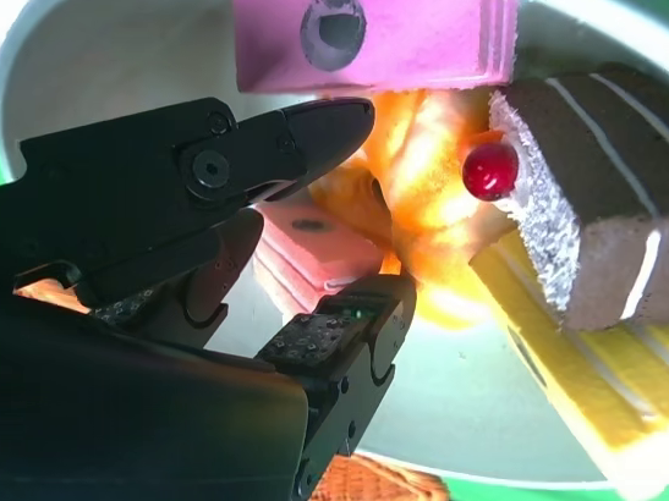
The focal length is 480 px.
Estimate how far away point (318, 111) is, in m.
0.097
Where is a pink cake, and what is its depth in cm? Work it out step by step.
Pixel: (307, 37)
Endpoints: (236, 37), (515, 37)
Span in pixels = 515 - 236 = 279 px
Real span ≈ 6.6 cm
Distance from the camera = focal length × real span / span in pixels = 480 × 6.6 / 279 = 11.4 cm
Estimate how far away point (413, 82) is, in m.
0.108
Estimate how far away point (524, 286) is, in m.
0.125
